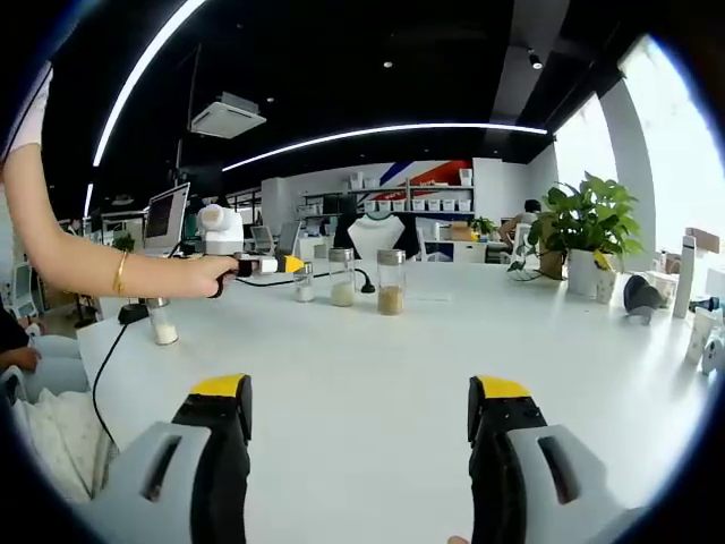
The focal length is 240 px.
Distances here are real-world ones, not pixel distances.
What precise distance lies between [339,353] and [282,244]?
2.29m

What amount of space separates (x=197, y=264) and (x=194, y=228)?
169.9 centimetres

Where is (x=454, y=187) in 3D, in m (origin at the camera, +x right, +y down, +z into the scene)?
(1.984, -1.731, 4.466)

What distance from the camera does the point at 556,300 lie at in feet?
1.46

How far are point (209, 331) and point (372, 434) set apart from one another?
1.112 ft

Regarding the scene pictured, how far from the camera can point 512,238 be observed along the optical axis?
87.46 inches

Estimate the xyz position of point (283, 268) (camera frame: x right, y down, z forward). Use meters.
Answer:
(-0.129, -0.005, 0.394)

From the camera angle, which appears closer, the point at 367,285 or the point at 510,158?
the point at 367,285

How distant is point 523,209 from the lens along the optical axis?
4.05m

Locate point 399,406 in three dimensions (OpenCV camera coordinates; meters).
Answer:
(0.038, 0.129, 0.199)

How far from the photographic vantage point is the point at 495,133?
3.30 metres

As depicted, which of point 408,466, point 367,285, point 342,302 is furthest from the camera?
point 367,285

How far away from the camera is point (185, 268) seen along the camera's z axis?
0.866 feet

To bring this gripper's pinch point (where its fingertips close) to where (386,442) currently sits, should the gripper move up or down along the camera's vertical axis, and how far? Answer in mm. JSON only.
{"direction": "down", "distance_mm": 82}

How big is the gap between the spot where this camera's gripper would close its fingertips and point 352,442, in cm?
8.9

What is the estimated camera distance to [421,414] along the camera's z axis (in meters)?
0.19

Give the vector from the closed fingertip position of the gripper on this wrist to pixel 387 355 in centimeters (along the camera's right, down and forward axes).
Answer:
(2.7, 5.6, 17.2)

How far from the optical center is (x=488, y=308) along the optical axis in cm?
44.2

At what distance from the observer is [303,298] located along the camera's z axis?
527 millimetres

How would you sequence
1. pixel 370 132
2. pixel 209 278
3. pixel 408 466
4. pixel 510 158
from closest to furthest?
pixel 408 466 < pixel 209 278 < pixel 370 132 < pixel 510 158

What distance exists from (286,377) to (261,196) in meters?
6.04

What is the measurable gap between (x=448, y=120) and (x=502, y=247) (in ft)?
7.81

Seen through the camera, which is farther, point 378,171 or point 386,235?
point 378,171

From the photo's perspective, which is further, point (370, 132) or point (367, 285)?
point (370, 132)

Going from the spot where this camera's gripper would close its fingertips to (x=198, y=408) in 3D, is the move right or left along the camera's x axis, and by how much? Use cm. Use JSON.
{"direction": "left", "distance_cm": 7.4}

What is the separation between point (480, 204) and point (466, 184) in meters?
0.52

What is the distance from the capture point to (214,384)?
0.281 ft
